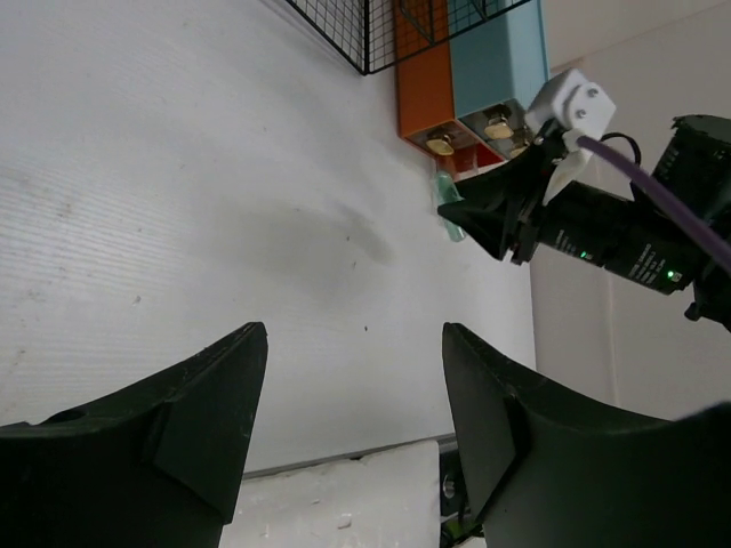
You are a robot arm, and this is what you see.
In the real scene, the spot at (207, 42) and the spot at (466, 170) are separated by 367mm, point to point.
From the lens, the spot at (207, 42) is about 338mm away.
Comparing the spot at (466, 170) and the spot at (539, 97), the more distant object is the spot at (466, 170).
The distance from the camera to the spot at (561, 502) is 61mm.
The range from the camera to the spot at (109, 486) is 61mm.
